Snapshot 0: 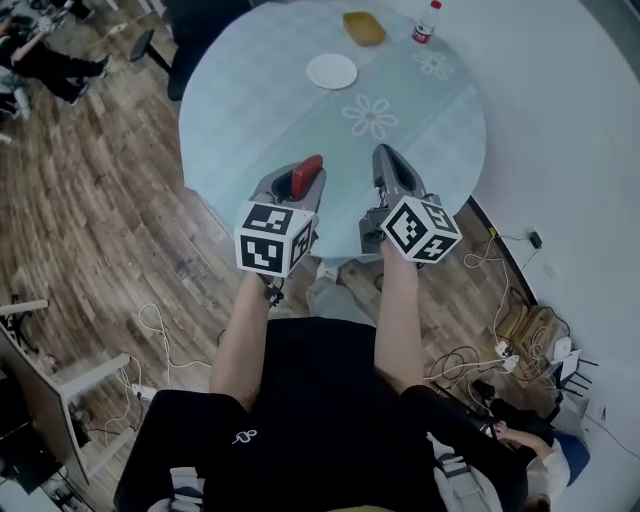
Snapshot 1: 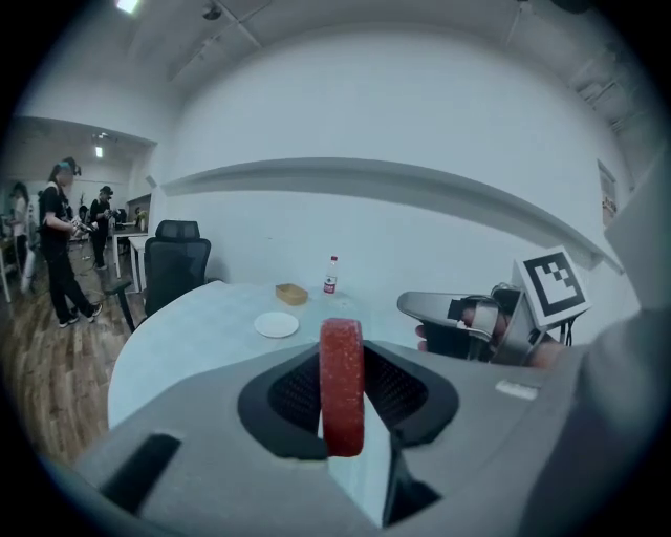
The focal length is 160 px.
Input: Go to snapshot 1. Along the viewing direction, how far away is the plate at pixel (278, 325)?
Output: That's 52.1 centimetres.
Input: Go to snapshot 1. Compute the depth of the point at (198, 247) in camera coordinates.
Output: 102.7 centimetres or so.
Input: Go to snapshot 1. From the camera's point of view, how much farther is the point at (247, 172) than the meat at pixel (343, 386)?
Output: It's 100.7 centimetres deeper.
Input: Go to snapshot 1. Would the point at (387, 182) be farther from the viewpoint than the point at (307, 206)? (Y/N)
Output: N
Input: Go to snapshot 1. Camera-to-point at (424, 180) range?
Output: Somewhere near 75.3 centimetres.
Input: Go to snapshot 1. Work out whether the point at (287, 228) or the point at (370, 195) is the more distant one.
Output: The point at (287, 228) is farther.
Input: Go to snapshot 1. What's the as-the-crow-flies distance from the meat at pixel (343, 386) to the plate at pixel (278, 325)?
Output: Close to 50.8 centimetres.
